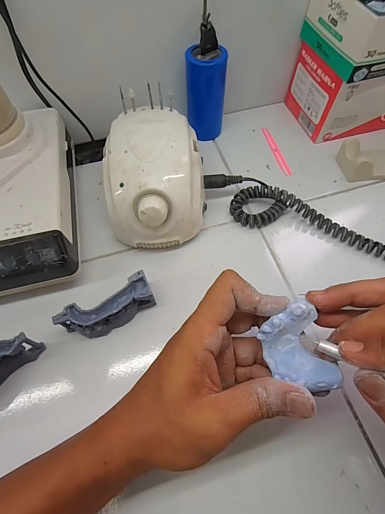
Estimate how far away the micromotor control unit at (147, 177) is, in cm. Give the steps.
Edges: (153, 107), (153, 248)
True size: about 15.6 cm
Size in the image = 248 - 107 = 141 px
Focal length: about 270 px
Distance = focal length * true size / size in the image = 270 * 15.6 / 141 = 29.9 cm
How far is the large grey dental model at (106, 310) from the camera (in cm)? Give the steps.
Edges: (53, 324), (147, 279)
True size: about 10.0 cm
Size in the image = sqrt((147 - 53)^2 + (324 - 279)^2) = 104 px
Distance = focal length * true size / size in the image = 270 * 10.0 / 104 = 26.0 cm
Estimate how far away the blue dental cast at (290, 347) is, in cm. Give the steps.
Edges: (290, 302), (327, 392)
True size: about 6.6 cm
Size in the image = sqrt((327 - 290)^2 + (392 - 302)^2) = 97 px
Distance = focal length * true size / size in the image = 270 * 6.6 / 97 = 18.4 cm
